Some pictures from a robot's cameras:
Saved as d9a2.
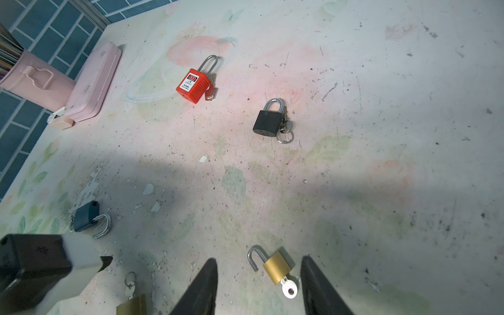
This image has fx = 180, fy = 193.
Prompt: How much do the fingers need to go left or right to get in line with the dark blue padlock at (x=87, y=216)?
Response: Left by 26.6 cm.

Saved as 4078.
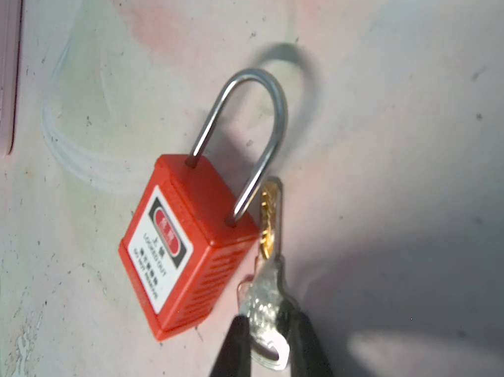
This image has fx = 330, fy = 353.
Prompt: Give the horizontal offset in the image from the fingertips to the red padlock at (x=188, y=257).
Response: Left by 2.2 cm.

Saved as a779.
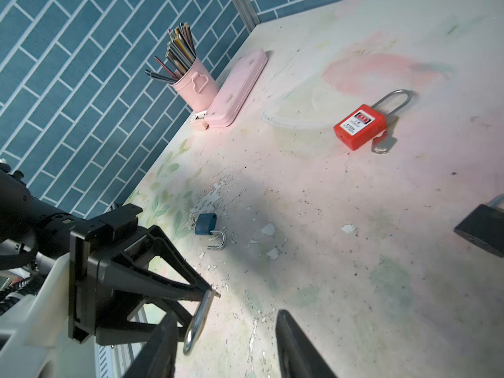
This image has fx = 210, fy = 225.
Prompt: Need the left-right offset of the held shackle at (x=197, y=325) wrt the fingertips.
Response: Left by 1.7 cm.

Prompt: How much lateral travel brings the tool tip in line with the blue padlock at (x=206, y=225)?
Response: Left by 2.5 cm.

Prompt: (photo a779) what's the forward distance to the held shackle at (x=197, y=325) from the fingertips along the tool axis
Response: Around 3.8 cm.

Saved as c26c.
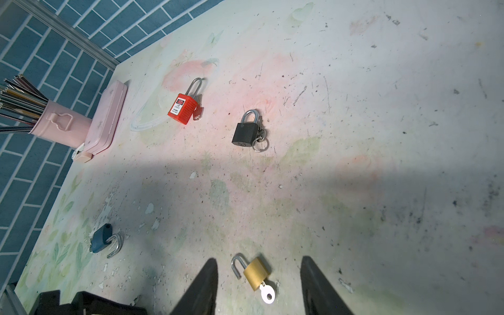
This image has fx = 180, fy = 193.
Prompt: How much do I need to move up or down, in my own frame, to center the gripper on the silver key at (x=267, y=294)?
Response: Down by 9.1 cm.

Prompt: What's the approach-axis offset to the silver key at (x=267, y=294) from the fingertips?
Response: Around 3.7 cm.

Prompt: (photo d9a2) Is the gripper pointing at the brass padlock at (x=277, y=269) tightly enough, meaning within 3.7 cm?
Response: No.

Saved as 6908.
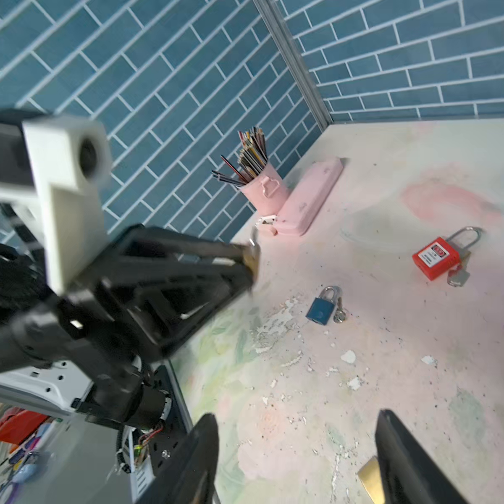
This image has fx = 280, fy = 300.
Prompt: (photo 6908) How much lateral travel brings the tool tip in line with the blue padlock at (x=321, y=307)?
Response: Right by 4.9 cm.

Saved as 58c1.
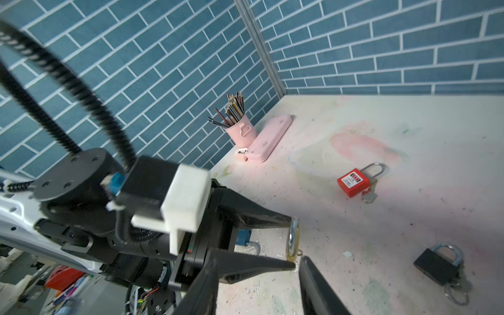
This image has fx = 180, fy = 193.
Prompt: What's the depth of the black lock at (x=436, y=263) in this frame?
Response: Around 22.8 cm.

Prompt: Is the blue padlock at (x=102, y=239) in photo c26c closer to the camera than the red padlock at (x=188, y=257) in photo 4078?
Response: No.

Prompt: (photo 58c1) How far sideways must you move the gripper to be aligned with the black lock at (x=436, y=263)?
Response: Right by 23.5 cm.

